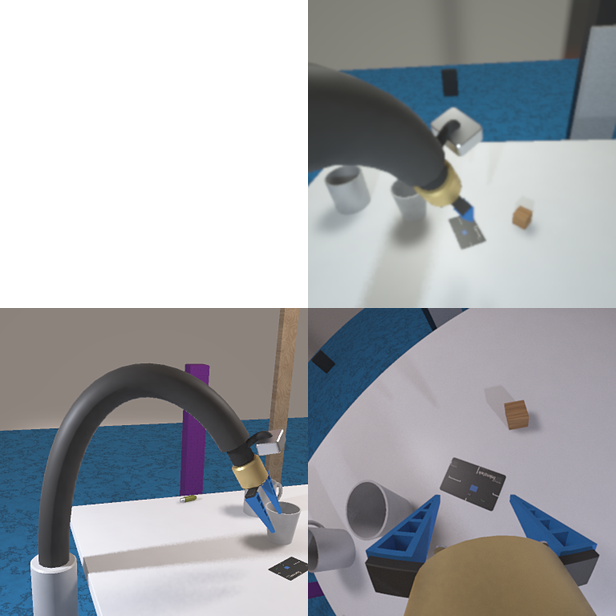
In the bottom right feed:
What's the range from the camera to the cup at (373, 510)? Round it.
10 inches
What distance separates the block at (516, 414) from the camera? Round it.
10 inches
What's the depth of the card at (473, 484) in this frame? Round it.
10 inches
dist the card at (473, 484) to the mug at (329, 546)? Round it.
10 inches
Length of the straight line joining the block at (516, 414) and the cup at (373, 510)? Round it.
10 inches
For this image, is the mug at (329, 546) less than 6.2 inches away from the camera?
no
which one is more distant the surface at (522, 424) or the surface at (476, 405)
the surface at (476, 405)
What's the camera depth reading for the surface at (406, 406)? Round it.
14 inches
